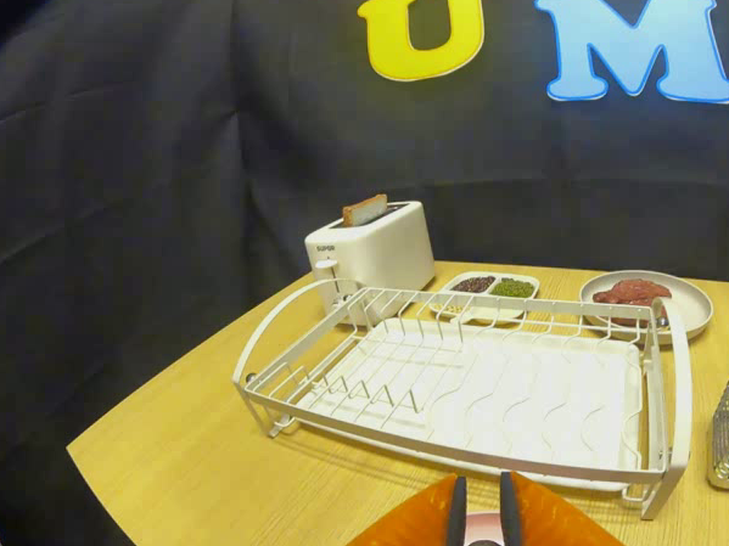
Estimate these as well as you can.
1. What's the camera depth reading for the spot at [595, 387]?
34.8 cm
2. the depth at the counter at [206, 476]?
35.5 cm
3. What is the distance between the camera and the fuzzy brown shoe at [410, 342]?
not visible
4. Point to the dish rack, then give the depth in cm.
[474, 390], 39.7 cm
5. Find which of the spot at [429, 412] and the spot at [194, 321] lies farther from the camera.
the spot at [194, 321]
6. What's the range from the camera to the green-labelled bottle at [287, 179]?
not in view
